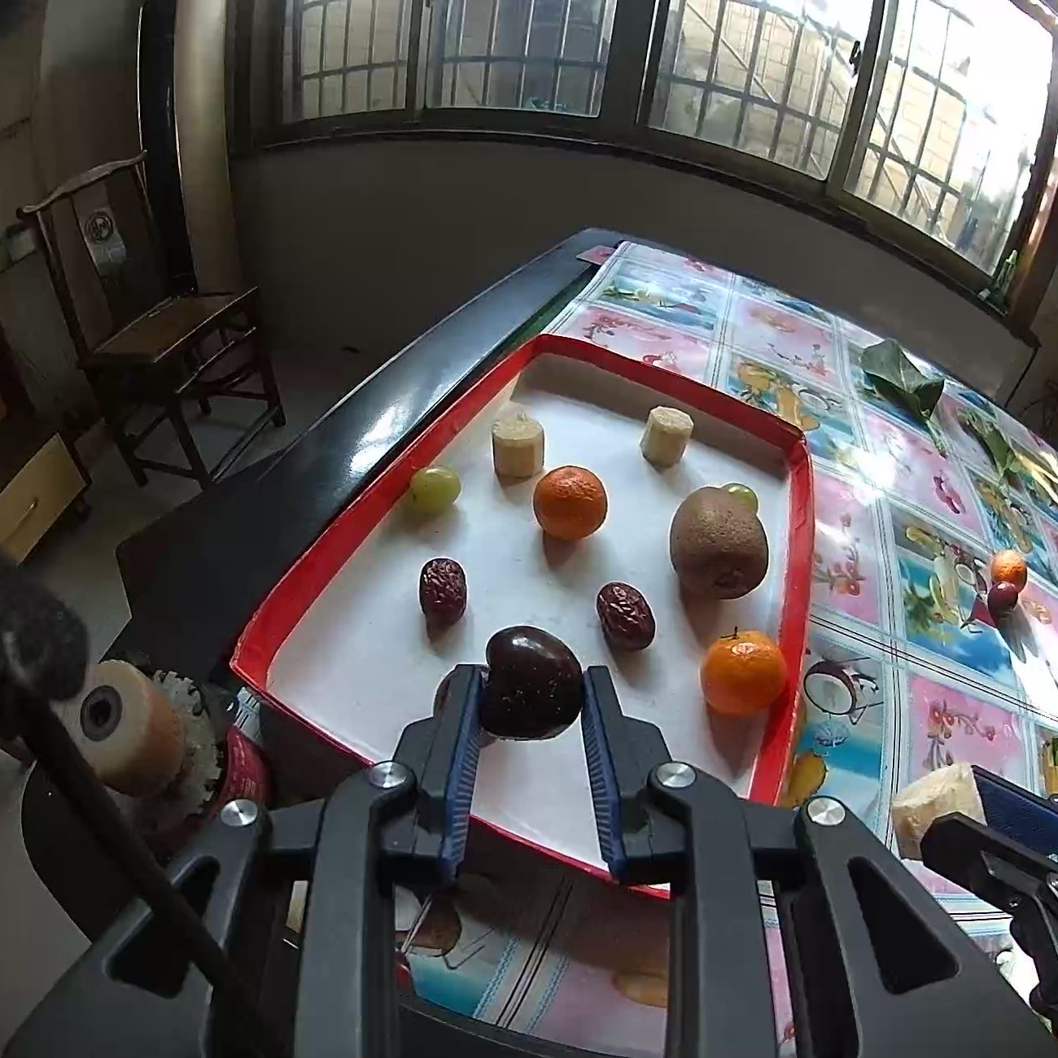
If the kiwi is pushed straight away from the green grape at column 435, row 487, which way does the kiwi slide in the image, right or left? Right
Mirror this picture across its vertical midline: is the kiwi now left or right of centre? Left
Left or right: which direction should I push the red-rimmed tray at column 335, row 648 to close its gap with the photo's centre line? Right
